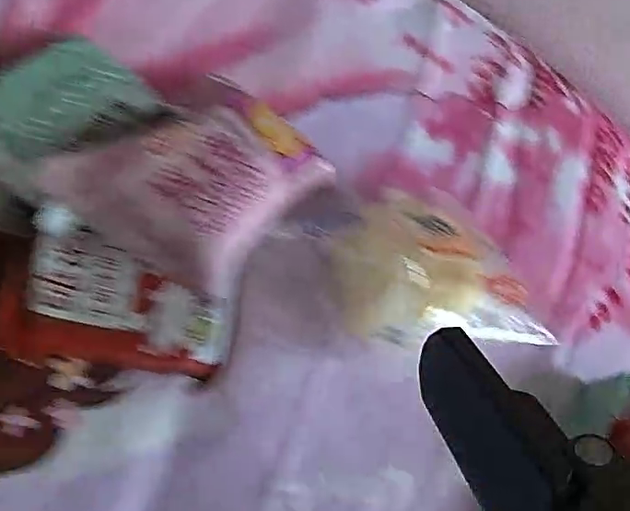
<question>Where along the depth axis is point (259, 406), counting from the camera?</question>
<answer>roughly 202 mm</answer>
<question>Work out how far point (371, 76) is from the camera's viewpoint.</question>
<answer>roughly 268 mm</answer>
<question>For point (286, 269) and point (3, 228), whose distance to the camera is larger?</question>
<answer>point (286, 269)</answer>
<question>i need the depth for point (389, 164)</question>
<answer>roughly 256 mm</answer>
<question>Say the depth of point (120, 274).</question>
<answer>roughly 175 mm</answer>
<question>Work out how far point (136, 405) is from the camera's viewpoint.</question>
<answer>roughly 185 mm</answer>
